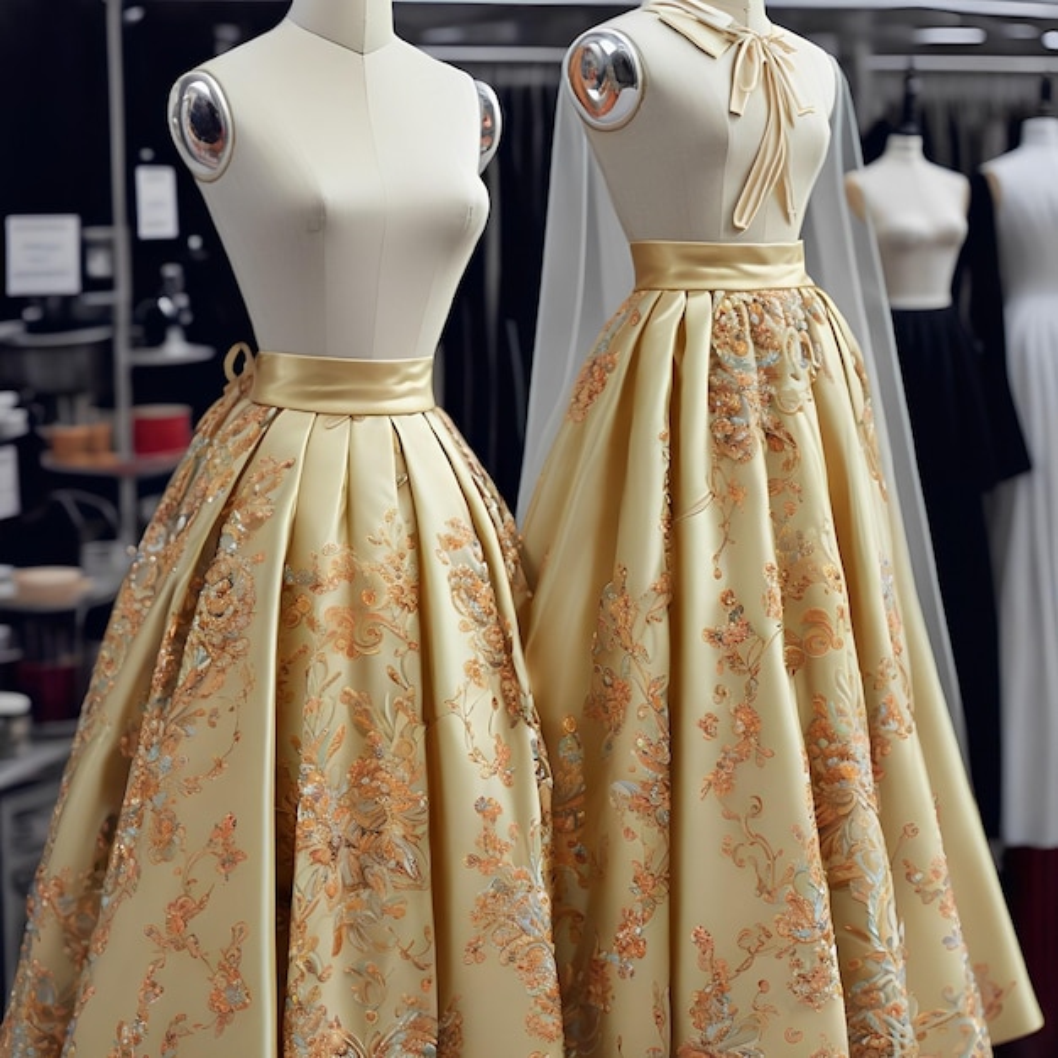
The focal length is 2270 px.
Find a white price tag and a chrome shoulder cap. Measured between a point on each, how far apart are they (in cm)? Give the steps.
White price tag: at (156, 201), depth ≈ 358.4 cm
Chrome shoulder cap: at (201, 124), depth ≈ 284.7 cm
Gap in the image plane ≈ 17.9 cm
Depth gap = 358.4 − 284.7 = 73.7 cm
Distance = √(gap in the image plane² + depth gap²) = √(17.9² + 73.7²) = 75.8 cm
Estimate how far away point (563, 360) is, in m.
3.37
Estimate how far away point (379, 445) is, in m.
2.90
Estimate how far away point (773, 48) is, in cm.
310.3
